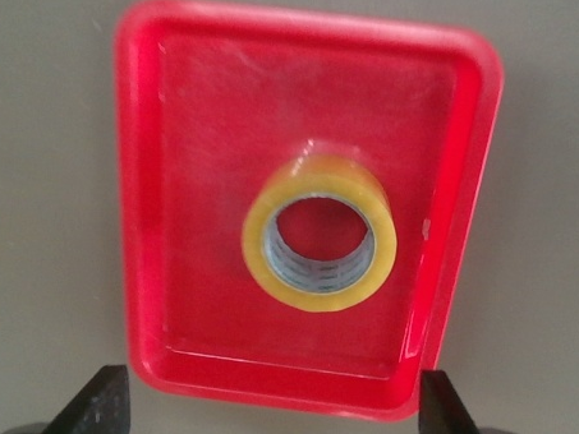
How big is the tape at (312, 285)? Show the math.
Real size ≈ 12.1 cm
Opposite edges: (318, 155), (318, 312)
Size in pixels = 312 − 155 = 157 px
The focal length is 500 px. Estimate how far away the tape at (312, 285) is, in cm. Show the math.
Distance = focal length × real size / size in pixels = 500 × 12.1 / 157 = 38.5 cm
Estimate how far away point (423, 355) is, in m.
0.419
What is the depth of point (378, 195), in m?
0.361
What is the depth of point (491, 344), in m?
0.442
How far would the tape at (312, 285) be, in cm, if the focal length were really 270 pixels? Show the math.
Distance = focal length × real size / size in pixels = 270 × 12.1 / 157 = 20.8 cm
